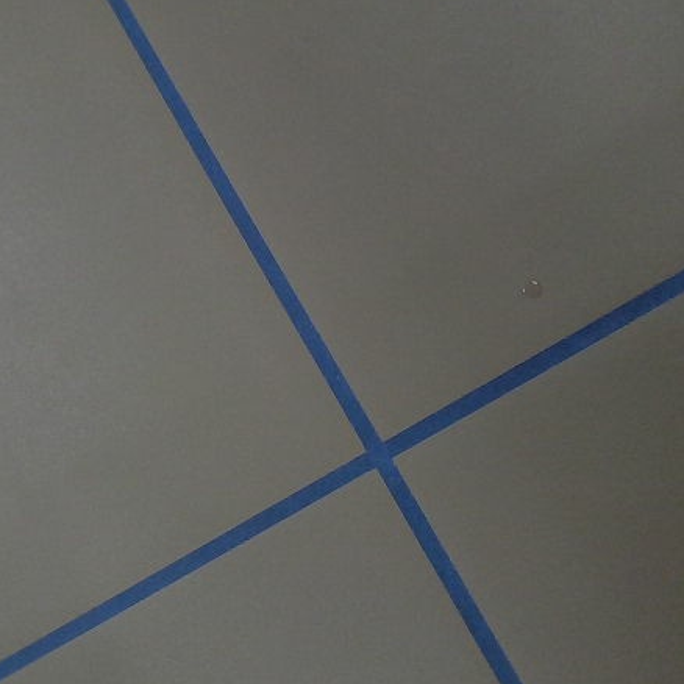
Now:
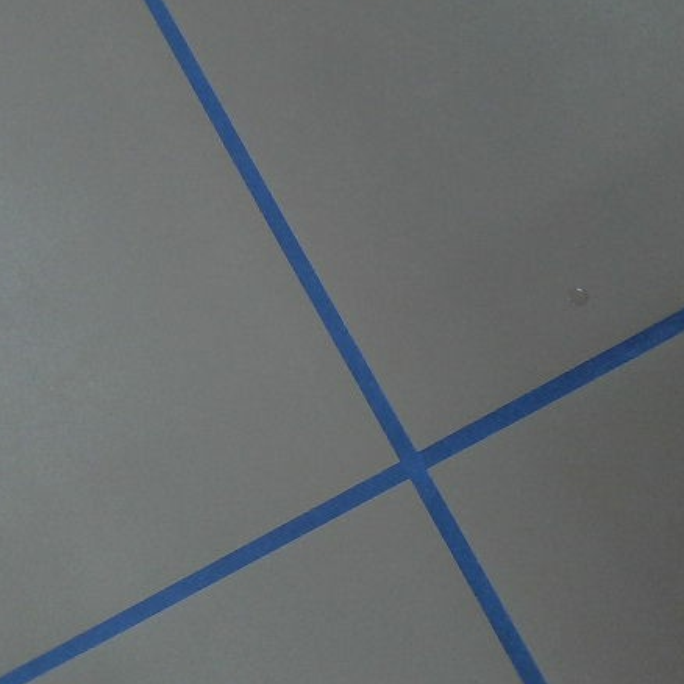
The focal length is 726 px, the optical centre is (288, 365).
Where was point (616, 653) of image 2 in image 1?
[573, 629]
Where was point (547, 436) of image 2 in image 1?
[505, 424]
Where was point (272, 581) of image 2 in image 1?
[248, 568]
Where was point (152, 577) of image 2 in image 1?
[134, 567]
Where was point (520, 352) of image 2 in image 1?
[479, 344]
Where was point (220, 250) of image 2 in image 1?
[193, 252]
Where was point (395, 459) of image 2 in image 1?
[362, 449]
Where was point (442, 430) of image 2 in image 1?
[406, 420]
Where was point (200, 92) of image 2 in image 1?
[171, 101]
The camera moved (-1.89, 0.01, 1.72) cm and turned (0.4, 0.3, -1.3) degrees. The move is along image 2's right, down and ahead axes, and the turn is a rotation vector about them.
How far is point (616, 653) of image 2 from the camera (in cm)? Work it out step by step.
Match in image 1: (573, 629)
Lens distortion: small
With the camera's turn undone = (573, 629) rotated by (-0.4, -0.3, 1.3) degrees = (563, 641)
Shift in x = 563 - 616 = -53 px
Pixels from centre = 563 - 288 = 275 px
Depth = (focal length * move right - pixels from centre * move ahead) / shift = (726 * (-1.89) - 275 * 1.72) / (-53) = (-1372.14 - 473) / (-53) = -1845.14 / (-53) = 34.8 cm
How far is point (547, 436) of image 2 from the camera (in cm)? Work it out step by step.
Match in image 1: (505, 424)
Lens distortion: small
With the camera's turn undone = (505, 424) rotated by (-0.4, -0.3, 1.3) degrees = (500, 434)
Shift in x = 500 - 547 = -47 px
Pixels from centre = 500 - 288 = 212 px
Depth = (focal length * move right - pixels from centre * move ahead) / shift = (726 * (-1.89) - 212 * 1.72) / (-47) = (-1372.14 - 364.64) / (-47) = -1736.78 / (-47) = 37.0 cm
